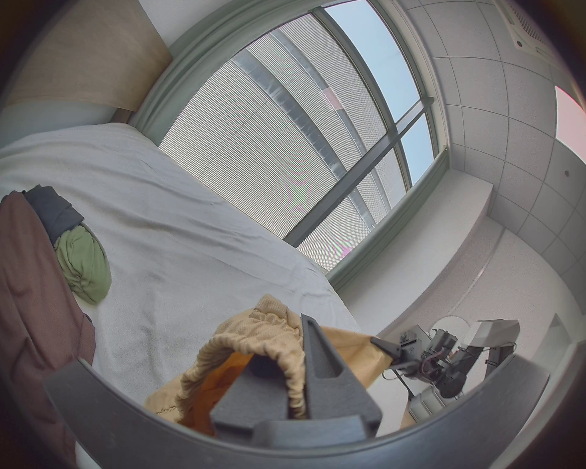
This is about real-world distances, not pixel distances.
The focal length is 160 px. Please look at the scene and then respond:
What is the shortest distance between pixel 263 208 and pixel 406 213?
182.9cm

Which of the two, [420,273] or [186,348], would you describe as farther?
[420,273]

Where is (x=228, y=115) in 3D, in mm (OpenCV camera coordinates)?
(-437, -814, 875)

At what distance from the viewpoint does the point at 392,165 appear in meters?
1.57

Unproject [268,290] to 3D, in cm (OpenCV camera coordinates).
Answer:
(-9.1, 21.1, 57.8)

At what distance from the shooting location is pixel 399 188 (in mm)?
1783

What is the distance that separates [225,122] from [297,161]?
63.0 cm

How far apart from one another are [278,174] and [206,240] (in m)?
0.92

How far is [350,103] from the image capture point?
1.13m

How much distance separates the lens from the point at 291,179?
4.322 feet

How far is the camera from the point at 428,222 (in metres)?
1.75

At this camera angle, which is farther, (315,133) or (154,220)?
(315,133)

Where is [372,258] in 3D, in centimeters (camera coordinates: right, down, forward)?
(105.7, 30.8, 196.3)

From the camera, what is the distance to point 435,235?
162.1cm

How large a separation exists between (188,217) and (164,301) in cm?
36.2

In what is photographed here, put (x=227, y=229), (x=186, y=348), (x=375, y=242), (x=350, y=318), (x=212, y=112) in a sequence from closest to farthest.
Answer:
1. (x=186, y=348)
2. (x=227, y=229)
3. (x=212, y=112)
4. (x=350, y=318)
5. (x=375, y=242)

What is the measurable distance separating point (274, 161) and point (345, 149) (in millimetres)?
713

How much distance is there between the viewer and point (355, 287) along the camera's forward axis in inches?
78.68

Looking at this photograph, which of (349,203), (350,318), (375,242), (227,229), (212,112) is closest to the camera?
(227,229)

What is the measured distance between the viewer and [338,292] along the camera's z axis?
6.760ft

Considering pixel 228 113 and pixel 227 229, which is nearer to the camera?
pixel 227 229

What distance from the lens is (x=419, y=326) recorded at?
4.811 ft

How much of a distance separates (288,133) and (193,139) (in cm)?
69.7
